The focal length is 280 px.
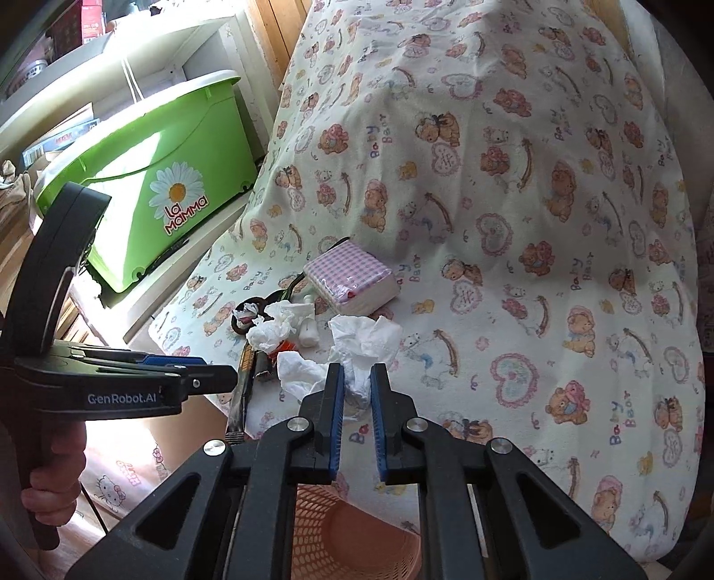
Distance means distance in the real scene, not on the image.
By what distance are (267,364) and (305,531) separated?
0.40m

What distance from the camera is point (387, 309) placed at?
0.22 meters

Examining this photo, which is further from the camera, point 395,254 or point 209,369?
point 395,254

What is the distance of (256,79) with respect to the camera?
0.39 m

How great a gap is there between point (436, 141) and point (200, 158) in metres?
0.43

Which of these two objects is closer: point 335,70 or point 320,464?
point 320,464

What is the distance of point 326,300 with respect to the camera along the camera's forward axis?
227 mm

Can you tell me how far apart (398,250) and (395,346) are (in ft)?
0.42

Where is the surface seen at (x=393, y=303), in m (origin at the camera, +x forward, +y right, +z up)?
(0.222, 0.030, -0.002)

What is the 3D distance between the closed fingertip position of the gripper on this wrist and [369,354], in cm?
1.2

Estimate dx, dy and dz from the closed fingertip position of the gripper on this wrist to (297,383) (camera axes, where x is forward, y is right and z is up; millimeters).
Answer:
(5, -31, -6)

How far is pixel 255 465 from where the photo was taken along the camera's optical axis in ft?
0.19

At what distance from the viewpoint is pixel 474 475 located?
60 mm

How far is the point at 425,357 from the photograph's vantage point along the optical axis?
0.18 meters

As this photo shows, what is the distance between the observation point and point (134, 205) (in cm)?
31.8

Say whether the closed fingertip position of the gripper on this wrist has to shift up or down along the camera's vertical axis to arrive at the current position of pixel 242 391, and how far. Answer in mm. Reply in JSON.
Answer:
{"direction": "down", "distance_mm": 31}

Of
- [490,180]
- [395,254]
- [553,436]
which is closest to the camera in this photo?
[553,436]

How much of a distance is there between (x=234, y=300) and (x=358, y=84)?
262 millimetres

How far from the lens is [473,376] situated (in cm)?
15.9

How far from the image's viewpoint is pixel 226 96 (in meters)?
0.38

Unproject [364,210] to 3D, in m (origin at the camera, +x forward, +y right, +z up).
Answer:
(0.248, 0.008, 0.084)

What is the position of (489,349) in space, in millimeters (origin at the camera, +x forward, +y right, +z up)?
(166, 88, -32)

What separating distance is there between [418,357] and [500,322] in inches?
2.48

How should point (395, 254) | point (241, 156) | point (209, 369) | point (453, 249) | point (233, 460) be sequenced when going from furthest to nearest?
point (241, 156), point (395, 254), point (453, 249), point (209, 369), point (233, 460)

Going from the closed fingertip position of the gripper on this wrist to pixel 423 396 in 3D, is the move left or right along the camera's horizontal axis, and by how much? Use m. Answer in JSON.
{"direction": "right", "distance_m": 0.040}

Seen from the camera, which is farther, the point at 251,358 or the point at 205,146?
the point at 205,146
